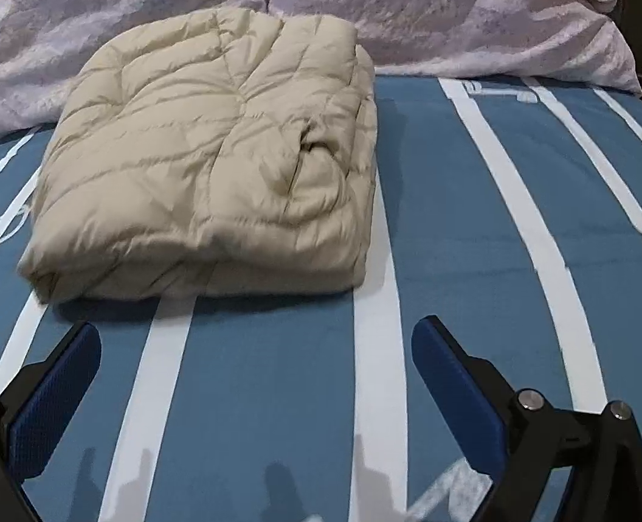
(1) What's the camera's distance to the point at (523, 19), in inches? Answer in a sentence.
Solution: The point at (523, 19) appears at a camera distance of 13.7in.
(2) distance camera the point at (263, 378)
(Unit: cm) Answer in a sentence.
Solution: In this image, the depth of the point at (263, 378) is roughly 20.8cm.
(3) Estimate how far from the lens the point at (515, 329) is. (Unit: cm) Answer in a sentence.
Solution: The point at (515, 329) has a depth from the camera of 21.2cm.
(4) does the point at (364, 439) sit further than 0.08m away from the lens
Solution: yes
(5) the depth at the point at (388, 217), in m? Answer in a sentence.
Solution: Relative to the camera, the point at (388, 217) sits at a depth of 0.281m.
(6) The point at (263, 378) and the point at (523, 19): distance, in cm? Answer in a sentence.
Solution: The 3D distance between the point at (263, 378) and the point at (523, 19) comes to 48.4cm.
